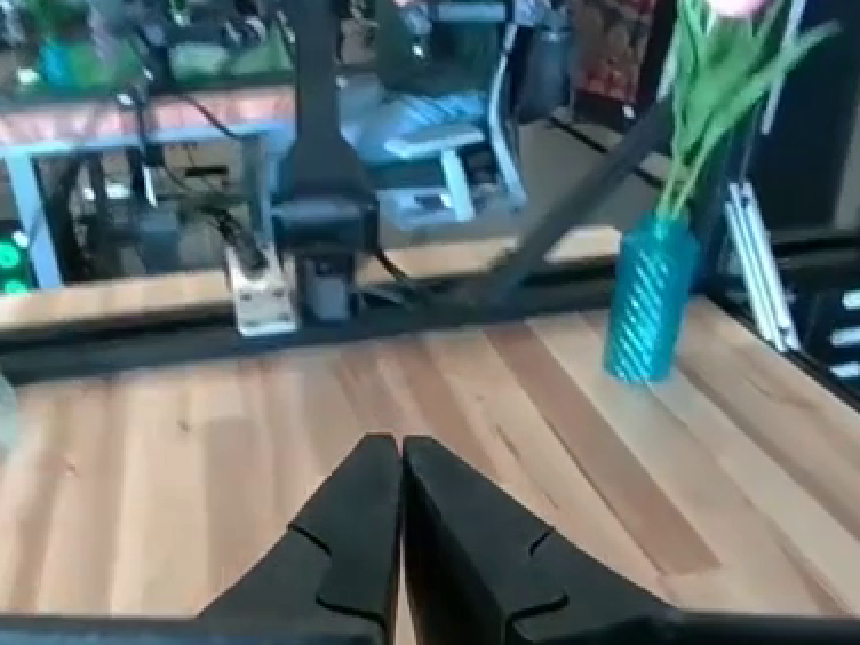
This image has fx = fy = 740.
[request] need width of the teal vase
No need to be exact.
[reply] 0.05 meters
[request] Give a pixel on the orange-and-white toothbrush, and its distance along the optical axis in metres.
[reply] not in this picture
